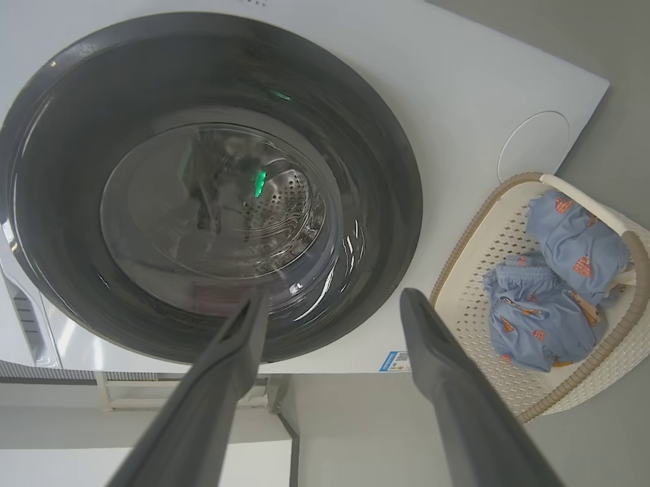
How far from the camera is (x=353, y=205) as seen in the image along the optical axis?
42.4cm

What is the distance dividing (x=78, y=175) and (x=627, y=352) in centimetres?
59.6

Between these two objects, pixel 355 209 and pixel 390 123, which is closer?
pixel 390 123

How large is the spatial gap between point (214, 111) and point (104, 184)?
152mm

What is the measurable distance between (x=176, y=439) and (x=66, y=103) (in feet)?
1.15

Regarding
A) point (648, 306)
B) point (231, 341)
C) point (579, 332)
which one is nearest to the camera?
point (231, 341)

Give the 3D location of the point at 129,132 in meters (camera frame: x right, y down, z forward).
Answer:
(-0.199, -0.112, 0.345)

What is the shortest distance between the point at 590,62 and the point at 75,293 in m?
0.77

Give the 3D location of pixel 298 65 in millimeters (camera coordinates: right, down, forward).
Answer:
(-25, -160, 313)

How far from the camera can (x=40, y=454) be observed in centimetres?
131.0

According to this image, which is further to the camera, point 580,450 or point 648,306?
point 580,450

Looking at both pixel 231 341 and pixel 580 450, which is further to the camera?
pixel 580 450

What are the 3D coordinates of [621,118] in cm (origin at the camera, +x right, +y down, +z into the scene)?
(39.1, -16.5, 43.8)

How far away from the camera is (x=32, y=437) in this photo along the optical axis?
1.36m

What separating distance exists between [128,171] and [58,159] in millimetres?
69

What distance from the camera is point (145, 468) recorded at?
0.05 metres

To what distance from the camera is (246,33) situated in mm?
291

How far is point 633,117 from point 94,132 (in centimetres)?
62.6

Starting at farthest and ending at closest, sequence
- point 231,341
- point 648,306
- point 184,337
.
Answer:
1. point 184,337
2. point 648,306
3. point 231,341

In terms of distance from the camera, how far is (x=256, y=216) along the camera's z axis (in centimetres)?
49.0

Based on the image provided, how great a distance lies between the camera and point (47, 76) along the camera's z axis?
0.928 ft

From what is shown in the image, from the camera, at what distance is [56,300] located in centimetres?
39.8

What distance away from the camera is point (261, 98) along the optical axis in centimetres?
33.4
